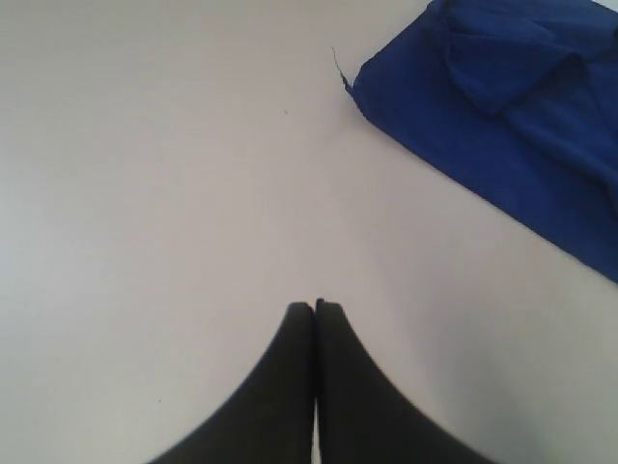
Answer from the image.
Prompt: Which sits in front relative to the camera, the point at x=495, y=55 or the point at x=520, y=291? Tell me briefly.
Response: The closer one is the point at x=520, y=291.

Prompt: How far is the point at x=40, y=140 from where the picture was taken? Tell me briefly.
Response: 454 millimeters from the camera.

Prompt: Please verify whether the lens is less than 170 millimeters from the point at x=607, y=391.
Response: no

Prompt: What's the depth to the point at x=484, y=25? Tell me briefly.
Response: 485 millimeters, roughly.

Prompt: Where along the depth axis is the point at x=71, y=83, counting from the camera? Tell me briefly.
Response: Approximately 490 millimeters.

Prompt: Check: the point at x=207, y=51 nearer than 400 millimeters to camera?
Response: no

